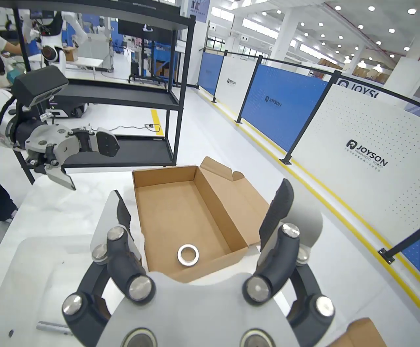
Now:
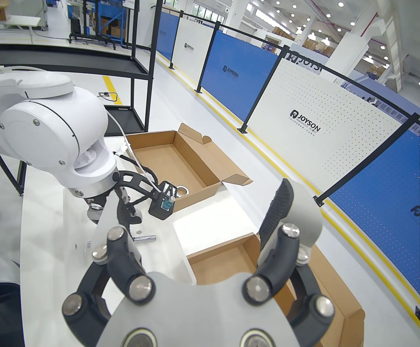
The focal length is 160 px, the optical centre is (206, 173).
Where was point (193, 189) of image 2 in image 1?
[206, 251]
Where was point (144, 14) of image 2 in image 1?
[193, 56]
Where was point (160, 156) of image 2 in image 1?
[174, 196]
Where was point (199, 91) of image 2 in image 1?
[239, 121]
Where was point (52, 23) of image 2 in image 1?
[117, 67]
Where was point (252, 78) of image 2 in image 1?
[298, 106]
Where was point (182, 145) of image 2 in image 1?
[202, 184]
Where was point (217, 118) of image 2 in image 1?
[256, 148]
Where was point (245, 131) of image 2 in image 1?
[289, 162]
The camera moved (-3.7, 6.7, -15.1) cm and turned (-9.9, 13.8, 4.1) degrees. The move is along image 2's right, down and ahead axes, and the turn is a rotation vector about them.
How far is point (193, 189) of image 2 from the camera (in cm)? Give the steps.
Match in image 1: (206, 251)
Lens distortion: small
Without the rotation = (206, 251) rotated by (9.9, -13.8, -4.1) degrees = (172, 222)
Shift in y = 222 - 189 = 33 px
Pixels from centre = 222 - 173 = 49 px
Depth = (focal length * move down - pixels from centre * move ahead) / shift = (160 * 6.7 - 49 * (-15.1)) / 33 = (1072 - (-739.9)) / 33 = 1811.9 / 33 = 54.9 cm
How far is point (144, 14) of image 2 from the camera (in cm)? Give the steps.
Match in image 1: (193, 56)
Lens distortion: too large to triangulate
Estimated depth ≈ 327.6 cm
